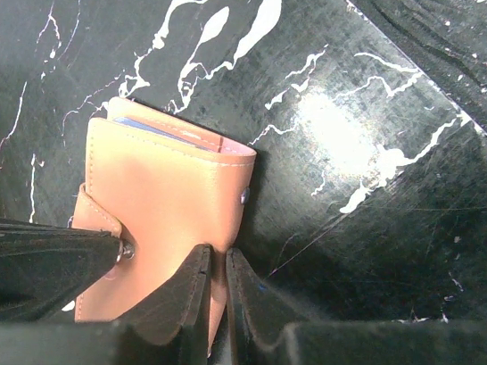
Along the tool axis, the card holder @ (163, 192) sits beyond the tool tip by 2 cm.
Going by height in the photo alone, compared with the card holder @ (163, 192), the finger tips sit lower.
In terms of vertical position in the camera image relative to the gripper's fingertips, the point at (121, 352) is further down.
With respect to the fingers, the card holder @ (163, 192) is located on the left.
